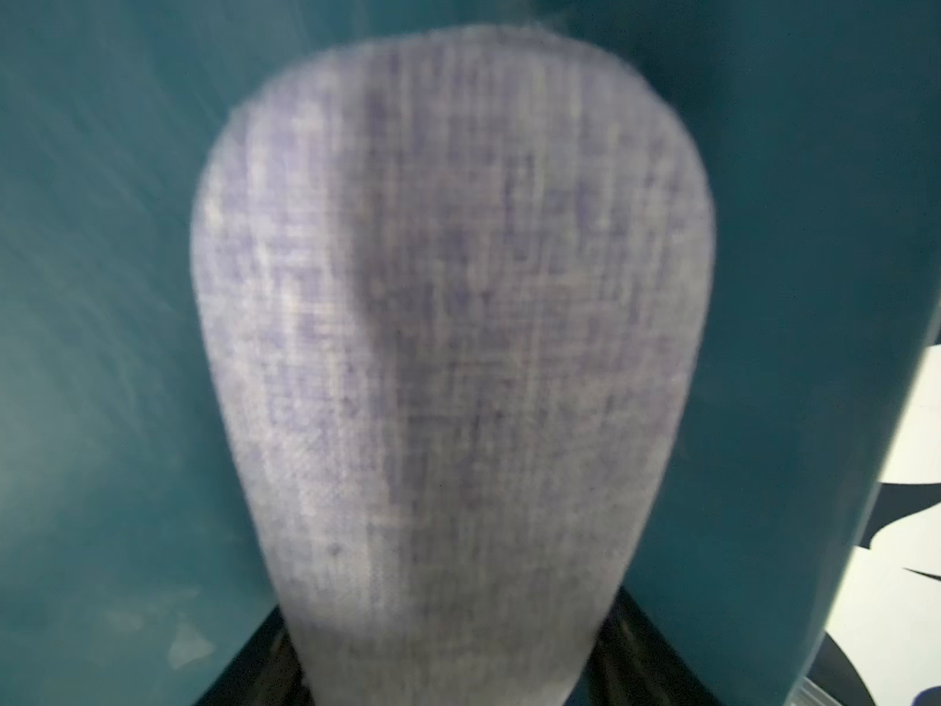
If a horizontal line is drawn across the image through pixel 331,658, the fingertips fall above it.
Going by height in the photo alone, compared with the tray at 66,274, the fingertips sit lower.
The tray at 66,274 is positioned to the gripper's left.
